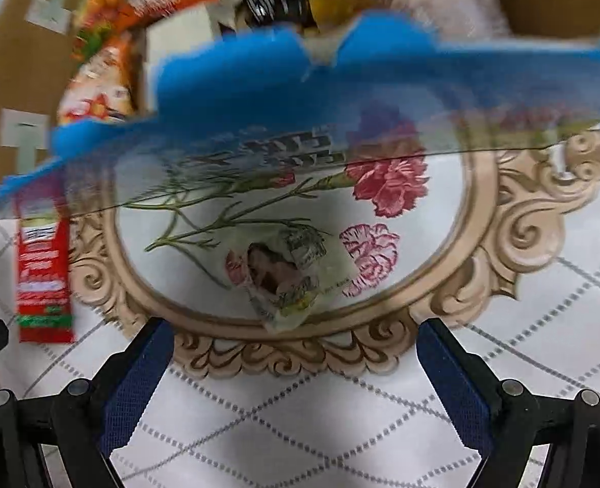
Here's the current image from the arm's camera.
**i need the depth for point (409,230)
Report lengths in inches.**
6.9 in, roughly.

**What's the distance to point (108,101) from the camera position? Report lengths in inches.**
Maybe 6.4 in.

**Give the depth of point (555,216) relative to the camera. Report lengths in inches.**
It's roughly 5.5 in from the lens.

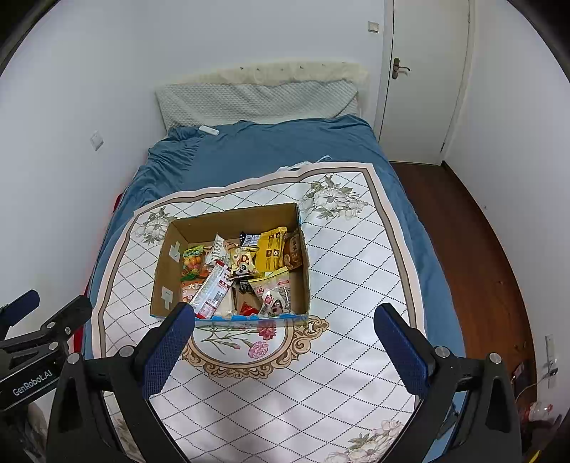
**i need the depth for point (293,337)
Report lengths in inches.**
18.9 in, roughly.

**What's the distance to point (336,135) from the camera position? Report lengths in inches.**
Maybe 51.2 in.

**Give the depth of point (393,103) relative to the camera. Report lengths in inches.**
It's roughly 62.5 in from the lens.

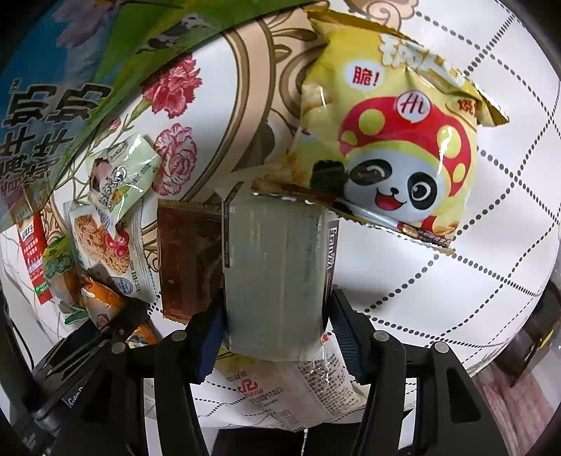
**i need the depth for point (241,304)
Report lengths in inches.**
3.6 in, roughly.

**What's the distance to point (193,124) from the camera position? Report lengths in inches.**
Maybe 3.8 in.

**Give the depth of point (231,234) relative to the camera. Report lengths in inches.**
It's roughly 3.3 in from the lens.

